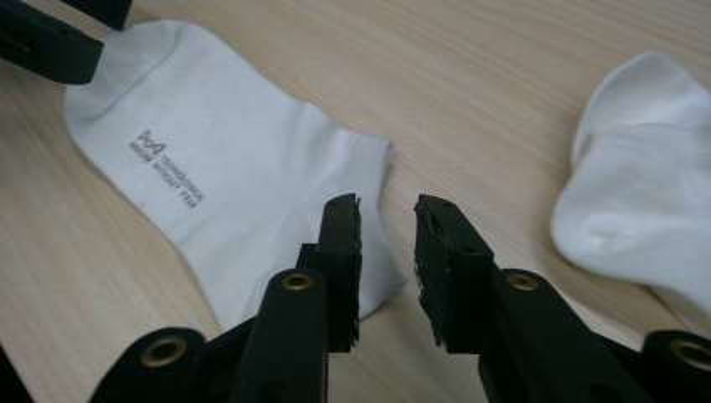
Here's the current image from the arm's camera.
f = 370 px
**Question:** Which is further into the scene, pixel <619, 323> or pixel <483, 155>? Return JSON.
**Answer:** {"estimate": "pixel <483, 155>"}

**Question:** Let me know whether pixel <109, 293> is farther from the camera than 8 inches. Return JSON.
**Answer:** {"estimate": false}

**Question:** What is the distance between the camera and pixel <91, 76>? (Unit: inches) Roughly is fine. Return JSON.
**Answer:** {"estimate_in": 6}

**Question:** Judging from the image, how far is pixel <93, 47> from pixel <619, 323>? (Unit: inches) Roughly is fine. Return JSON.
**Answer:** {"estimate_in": 8}

